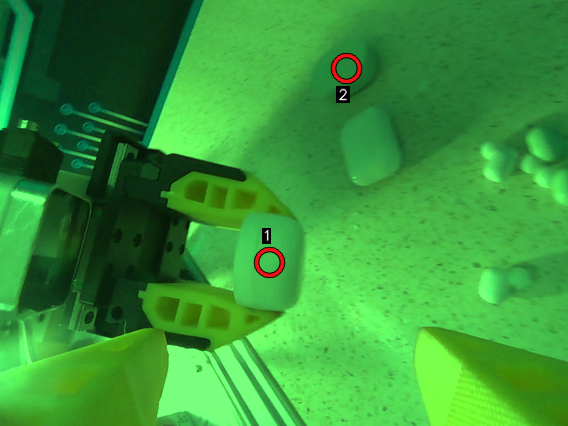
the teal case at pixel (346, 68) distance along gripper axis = 9.6 in
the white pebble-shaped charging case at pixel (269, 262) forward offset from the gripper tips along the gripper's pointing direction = 2.0 in
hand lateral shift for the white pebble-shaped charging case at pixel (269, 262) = 0.3 in left
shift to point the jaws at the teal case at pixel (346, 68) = 1.9 in right, 2.2 in up
